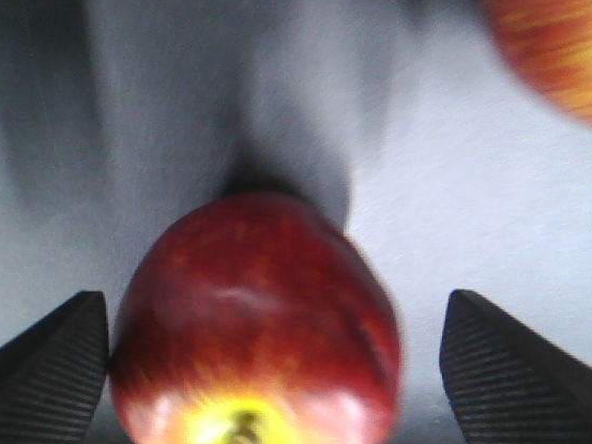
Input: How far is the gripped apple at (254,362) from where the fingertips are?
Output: 1.6 cm
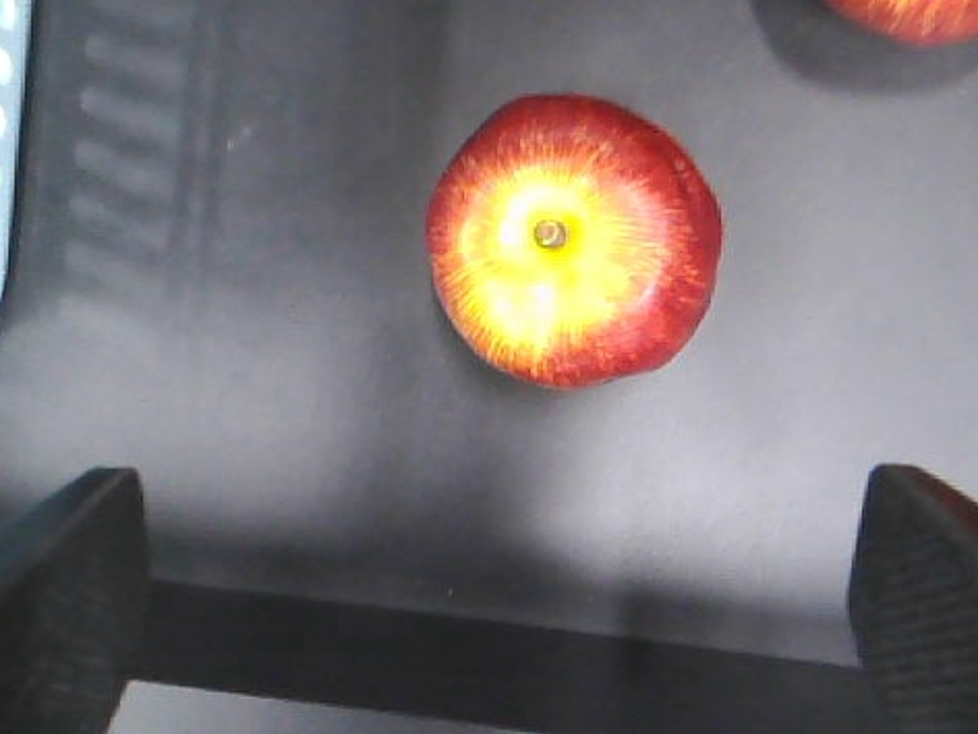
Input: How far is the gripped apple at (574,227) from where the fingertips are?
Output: 12.1 cm
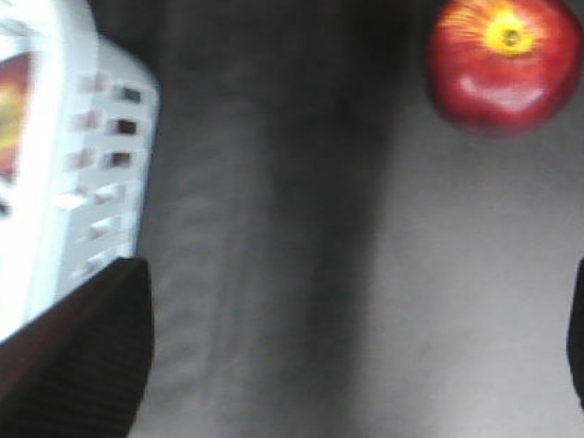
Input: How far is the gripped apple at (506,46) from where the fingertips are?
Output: 21.4 cm
